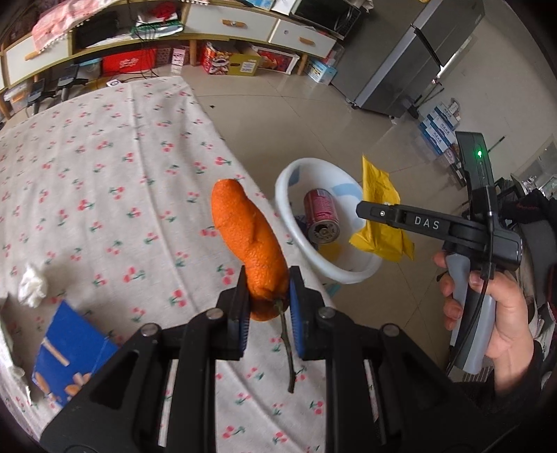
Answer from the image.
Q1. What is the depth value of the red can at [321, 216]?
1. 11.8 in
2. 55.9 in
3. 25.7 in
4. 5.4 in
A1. 1. 11.8 in

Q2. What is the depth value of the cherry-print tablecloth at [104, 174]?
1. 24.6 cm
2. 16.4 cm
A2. 2. 16.4 cm

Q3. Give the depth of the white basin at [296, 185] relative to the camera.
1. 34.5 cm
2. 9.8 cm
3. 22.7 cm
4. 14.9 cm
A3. 1. 34.5 cm

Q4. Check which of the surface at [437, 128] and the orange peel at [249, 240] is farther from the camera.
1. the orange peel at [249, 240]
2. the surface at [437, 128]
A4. 2. the surface at [437, 128]

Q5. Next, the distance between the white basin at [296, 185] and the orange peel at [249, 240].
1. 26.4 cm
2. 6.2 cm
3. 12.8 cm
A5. 1. 26.4 cm

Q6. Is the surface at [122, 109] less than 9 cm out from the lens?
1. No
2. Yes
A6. 1. No

